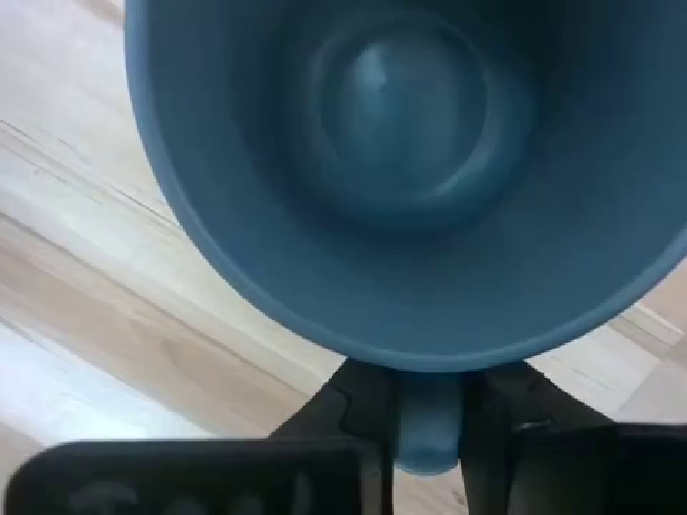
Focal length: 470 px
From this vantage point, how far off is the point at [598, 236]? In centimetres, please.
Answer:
Roughly 8.9 centimetres.
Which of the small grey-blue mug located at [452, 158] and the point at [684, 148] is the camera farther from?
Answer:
The small grey-blue mug located at [452, 158].
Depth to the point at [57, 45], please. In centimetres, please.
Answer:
Roughly 15.8 centimetres.
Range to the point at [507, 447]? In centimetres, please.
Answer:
Roughly 6.2 centimetres.
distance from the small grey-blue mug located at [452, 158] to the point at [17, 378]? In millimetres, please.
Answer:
Roughly 185 millimetres.
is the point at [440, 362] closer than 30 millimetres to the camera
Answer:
No.
